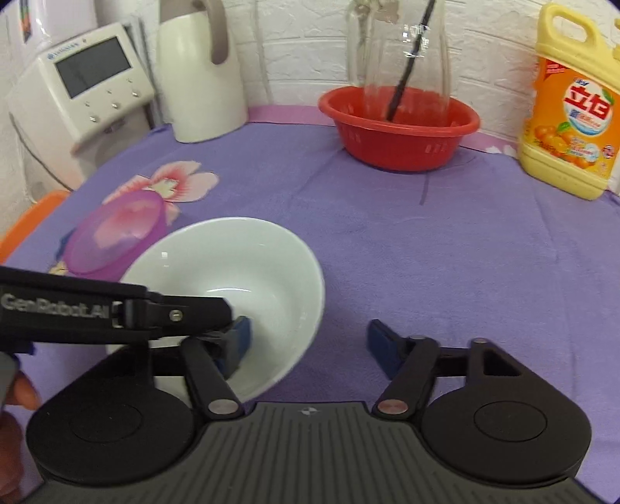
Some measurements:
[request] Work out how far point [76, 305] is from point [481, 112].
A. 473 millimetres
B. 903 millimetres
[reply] A
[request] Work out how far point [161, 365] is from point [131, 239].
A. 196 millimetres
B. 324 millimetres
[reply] A
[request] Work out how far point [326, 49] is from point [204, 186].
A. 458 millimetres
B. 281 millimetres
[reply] B
